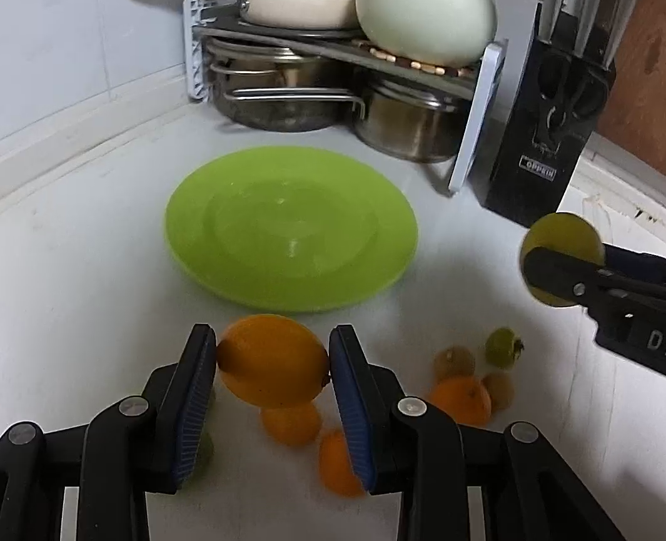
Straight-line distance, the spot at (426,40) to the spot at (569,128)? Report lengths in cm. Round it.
16
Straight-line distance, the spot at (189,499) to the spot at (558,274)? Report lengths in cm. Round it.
22
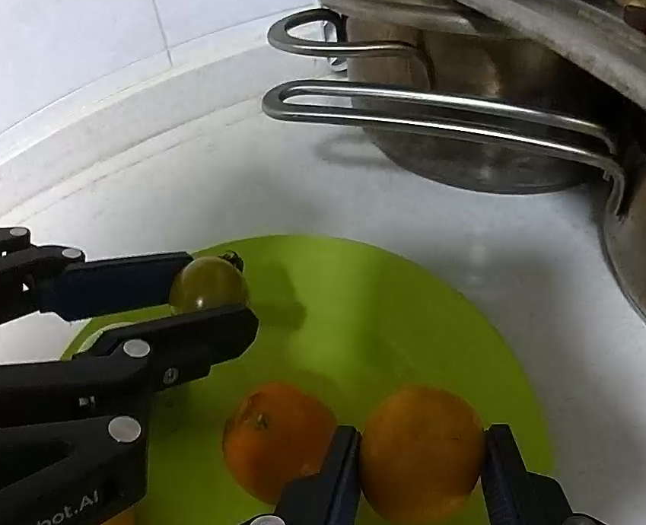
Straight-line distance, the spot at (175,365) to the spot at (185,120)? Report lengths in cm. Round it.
29
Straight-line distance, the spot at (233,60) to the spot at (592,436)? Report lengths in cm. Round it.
35
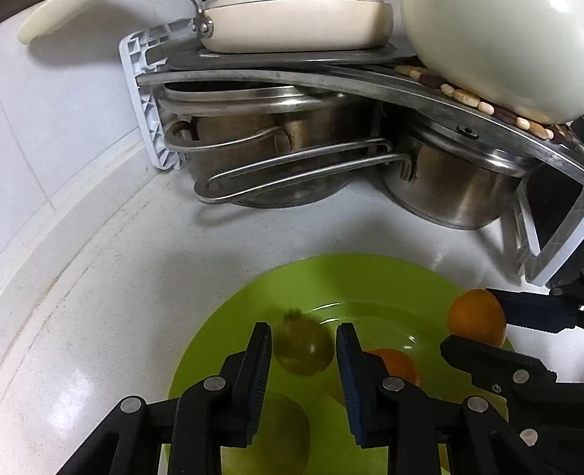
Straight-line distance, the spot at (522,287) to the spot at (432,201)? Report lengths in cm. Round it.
12
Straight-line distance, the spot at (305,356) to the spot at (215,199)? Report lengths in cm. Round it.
10
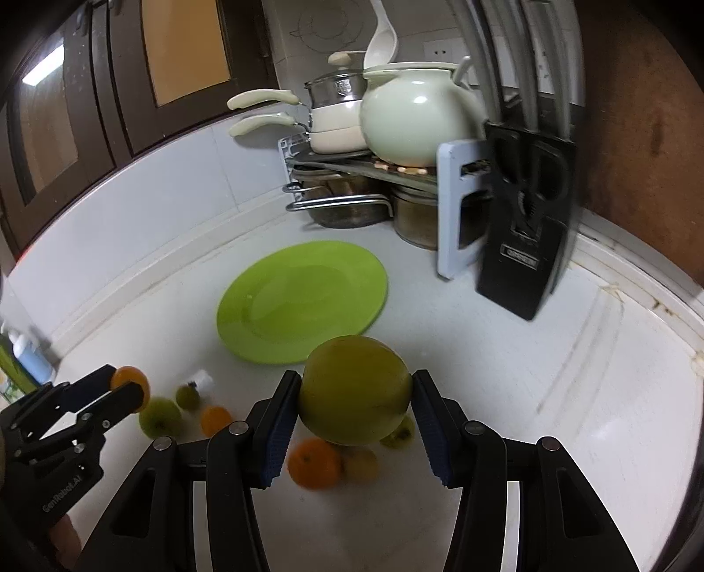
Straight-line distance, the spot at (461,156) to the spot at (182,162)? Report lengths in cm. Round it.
48
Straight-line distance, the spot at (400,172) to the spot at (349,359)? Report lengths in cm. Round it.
26
